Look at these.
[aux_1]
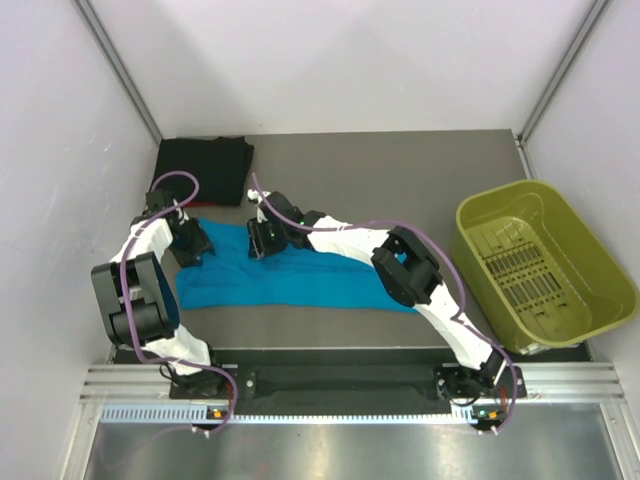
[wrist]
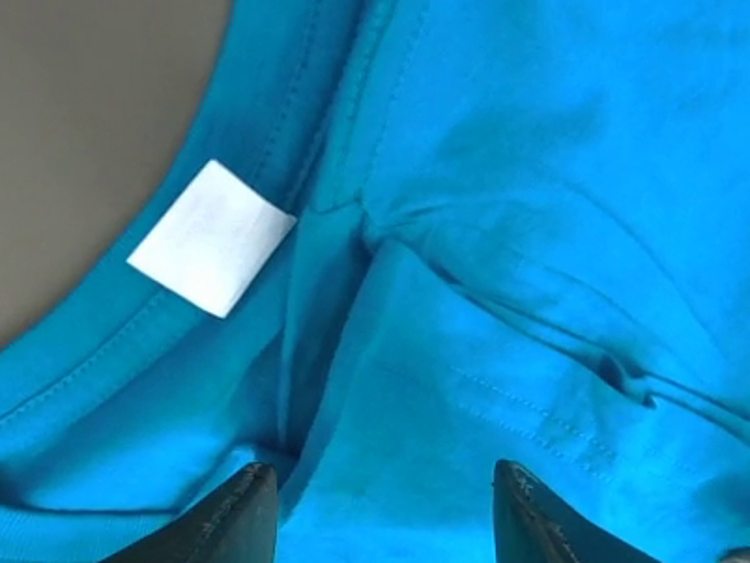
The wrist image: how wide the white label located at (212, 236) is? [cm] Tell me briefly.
Somewhere near 2.2 cm.

